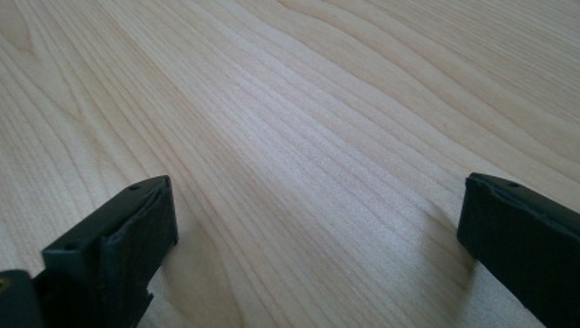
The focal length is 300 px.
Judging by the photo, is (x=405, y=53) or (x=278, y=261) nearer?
(x=278, y=261)

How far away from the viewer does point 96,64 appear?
0.432 ft

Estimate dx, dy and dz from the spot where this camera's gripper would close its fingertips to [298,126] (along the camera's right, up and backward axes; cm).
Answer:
(-0.5, 2.1, -0.4)

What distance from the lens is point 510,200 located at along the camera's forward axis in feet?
0.222

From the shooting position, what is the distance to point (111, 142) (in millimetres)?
113

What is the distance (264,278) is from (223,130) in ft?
0.186

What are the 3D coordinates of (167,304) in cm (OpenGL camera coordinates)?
(-3.6, -4.2, -8.7)

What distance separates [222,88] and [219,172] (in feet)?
0.130

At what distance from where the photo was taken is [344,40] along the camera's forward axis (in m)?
0.138

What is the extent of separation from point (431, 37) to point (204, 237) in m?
0.133

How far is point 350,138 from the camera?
0.372 ft

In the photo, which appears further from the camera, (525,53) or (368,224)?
(525,53)

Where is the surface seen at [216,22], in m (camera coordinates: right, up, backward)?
(-0.035, 0.069, -0.144)

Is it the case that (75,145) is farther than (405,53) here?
No

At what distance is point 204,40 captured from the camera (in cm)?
13.9

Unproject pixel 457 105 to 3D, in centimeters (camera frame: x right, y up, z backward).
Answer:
(6.8, 2.4, -12.0)

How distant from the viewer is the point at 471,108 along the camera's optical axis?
120 mm

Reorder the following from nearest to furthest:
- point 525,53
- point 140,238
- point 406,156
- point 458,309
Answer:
point 140,238, point 458,309, point 406,156, point 525,53

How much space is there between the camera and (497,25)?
0.468ft

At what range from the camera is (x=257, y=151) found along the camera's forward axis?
111mm

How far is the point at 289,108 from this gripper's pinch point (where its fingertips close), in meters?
0.031

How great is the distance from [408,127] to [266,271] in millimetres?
75

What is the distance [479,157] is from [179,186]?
109mm

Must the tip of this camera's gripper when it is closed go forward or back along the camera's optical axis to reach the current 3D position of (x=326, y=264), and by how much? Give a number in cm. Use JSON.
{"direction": "back", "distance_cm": 2.0}

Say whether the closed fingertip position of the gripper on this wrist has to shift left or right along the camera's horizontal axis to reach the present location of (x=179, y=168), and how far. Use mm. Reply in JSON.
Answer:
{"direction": "left", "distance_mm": 49}

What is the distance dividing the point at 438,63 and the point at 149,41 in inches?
5.21

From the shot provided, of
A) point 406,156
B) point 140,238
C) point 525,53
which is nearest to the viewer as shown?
point 140,238
